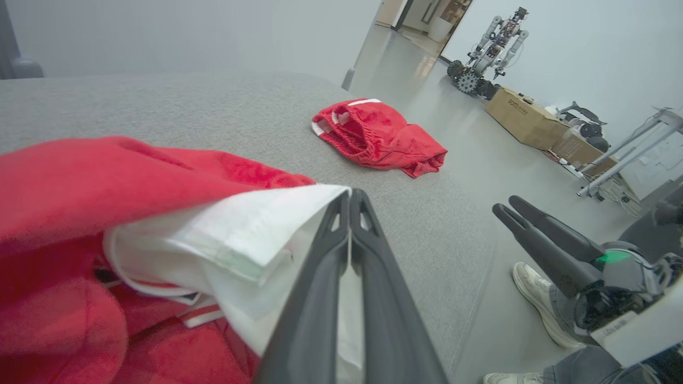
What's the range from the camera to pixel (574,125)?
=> 229.4 centimetres
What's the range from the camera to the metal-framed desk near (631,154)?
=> 178.6 centimetres
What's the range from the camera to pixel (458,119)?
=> 207.1 centimetres
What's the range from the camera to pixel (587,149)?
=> 209.0 centimetres
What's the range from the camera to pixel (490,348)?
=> 63.8 centimetres
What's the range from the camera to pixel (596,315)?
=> 16.8 centimetres
